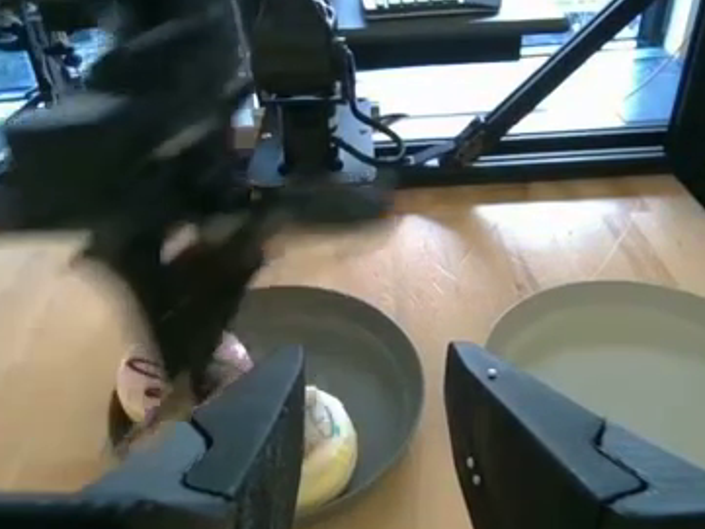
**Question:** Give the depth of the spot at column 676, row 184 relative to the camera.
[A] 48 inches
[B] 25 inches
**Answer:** B

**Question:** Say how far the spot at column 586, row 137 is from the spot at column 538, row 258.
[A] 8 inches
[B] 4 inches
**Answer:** A

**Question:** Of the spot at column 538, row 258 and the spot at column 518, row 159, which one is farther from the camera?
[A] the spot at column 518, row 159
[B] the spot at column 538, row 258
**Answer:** A

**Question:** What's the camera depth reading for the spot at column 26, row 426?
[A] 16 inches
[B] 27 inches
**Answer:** A

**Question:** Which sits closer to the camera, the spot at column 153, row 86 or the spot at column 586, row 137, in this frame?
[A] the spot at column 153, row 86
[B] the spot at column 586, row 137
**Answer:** A

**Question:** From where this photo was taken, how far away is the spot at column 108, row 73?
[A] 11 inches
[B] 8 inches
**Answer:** B

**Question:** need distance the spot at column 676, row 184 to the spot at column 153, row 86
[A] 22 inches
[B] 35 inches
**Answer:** A

